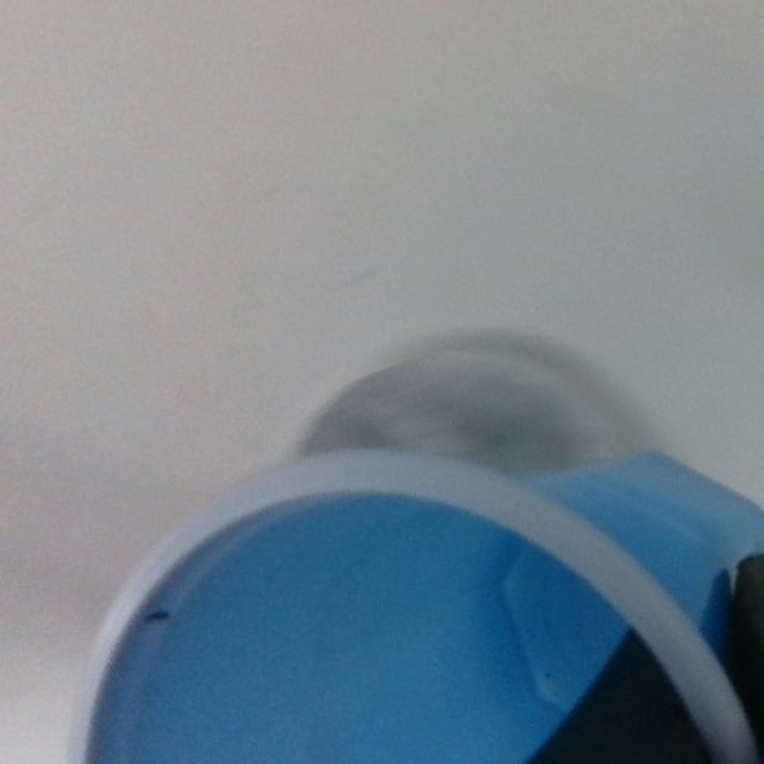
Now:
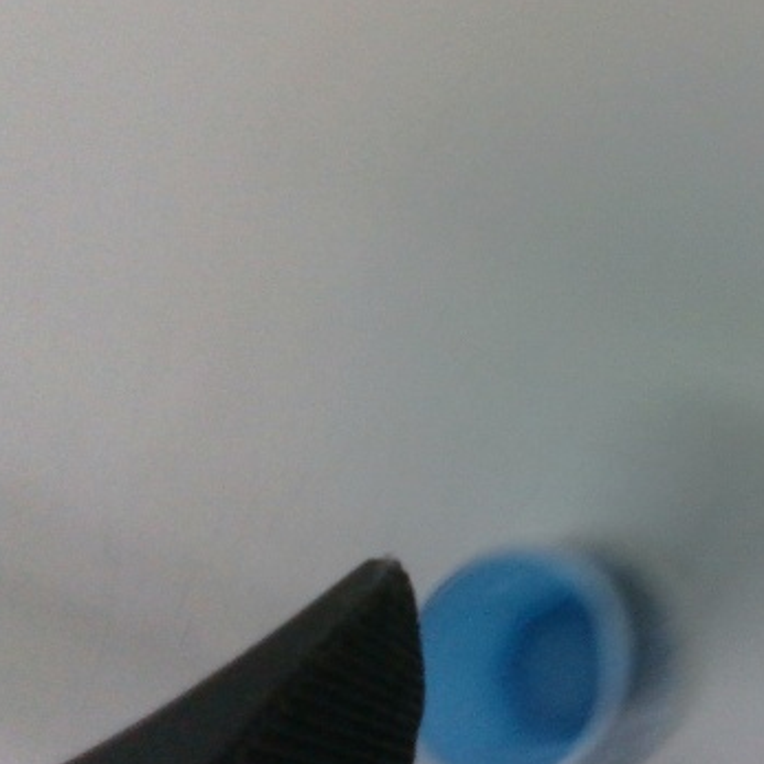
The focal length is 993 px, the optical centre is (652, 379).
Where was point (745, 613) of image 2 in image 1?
[706, 465]
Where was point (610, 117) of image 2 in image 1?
out of view
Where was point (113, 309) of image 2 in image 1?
out of view
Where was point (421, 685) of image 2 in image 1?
on the gripper
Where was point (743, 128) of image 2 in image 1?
out of view
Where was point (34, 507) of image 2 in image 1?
out of view
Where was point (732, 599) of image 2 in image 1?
[685, 445]
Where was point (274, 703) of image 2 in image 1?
on the gripper
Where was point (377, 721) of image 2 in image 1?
on the gripper
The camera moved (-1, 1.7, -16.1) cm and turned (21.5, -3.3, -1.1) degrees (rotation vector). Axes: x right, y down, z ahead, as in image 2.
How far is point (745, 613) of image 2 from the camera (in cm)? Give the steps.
Match in image 1: (706, 465)
Lens distortion: small
Without the rotation = (706, 465) rotated by (-21.5, 3.3, 1.1) degrees = (768, 876)
Disparity in y = 876 − 613 = 263 px
Pixels from centre = 876 − 379 = 497 px
Depth = (focal length × move down − pixels from centre × move ahead) / disparity = (993 × 1.7 − 497 × (-16.1)) / 263 = (1688.1 − (-8001.7)) / 263 = 9689.8 / 263 = 36.8 cm
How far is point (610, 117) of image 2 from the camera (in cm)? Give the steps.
Match in image 1: out of view, so can't triangulate
Depth by eye ≈ 44.1 cm
